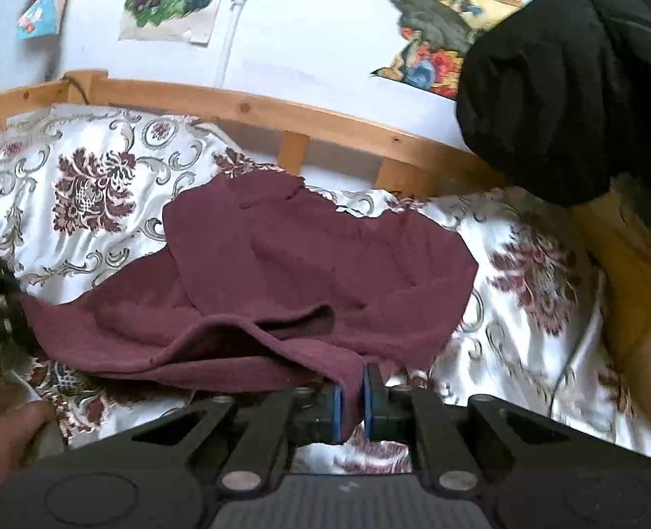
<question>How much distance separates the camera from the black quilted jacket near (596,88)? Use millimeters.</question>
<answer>288 mm.</answer>
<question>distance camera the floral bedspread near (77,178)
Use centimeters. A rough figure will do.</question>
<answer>48 cm.</answer>
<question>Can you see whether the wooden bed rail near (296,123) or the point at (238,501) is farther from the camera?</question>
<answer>The wooden bed rail near (296,123).</answer>
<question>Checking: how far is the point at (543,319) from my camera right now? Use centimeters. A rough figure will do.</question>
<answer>42 cm.</answer>
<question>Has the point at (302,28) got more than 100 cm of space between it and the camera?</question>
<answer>No.</answer>
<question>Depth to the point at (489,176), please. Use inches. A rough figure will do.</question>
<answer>25 in.</answer>
